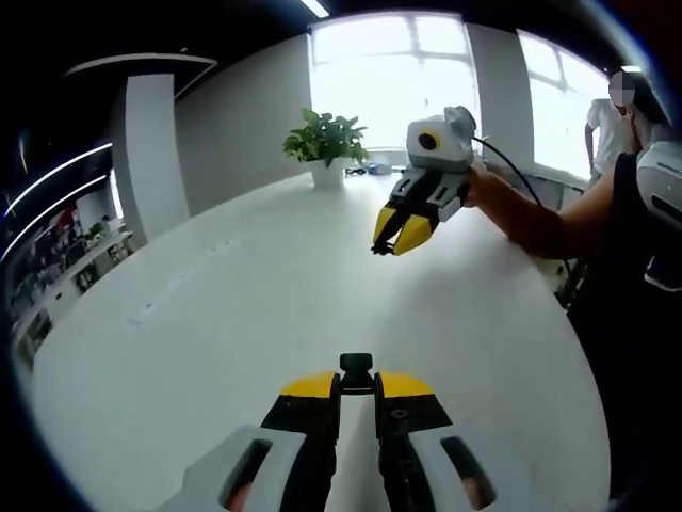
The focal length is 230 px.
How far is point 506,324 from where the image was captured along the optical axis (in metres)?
0.188

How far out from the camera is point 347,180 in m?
1.052

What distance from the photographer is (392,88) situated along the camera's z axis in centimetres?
174.0

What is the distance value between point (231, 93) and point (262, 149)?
992 millimetres

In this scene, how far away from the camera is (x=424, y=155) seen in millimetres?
231

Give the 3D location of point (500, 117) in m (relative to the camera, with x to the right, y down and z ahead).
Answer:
(1.473, -1.483, 1.492)

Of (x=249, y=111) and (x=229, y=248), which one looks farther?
(x=249, y=111)

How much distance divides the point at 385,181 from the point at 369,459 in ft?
3.231

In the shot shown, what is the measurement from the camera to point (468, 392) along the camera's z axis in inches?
5.41

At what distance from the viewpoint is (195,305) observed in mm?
262

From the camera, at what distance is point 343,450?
0.112 metres

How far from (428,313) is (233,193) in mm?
3088

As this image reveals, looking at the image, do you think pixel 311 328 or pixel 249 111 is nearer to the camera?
pixel 311 328

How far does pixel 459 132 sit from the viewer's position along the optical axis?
0.646ft

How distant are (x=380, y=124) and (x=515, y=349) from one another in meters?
2.403

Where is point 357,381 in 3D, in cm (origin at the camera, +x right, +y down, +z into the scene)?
(0.3, 6.0, 11.0)

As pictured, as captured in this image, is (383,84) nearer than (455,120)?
No

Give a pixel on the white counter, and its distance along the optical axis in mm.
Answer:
[234, 320], 233 mm
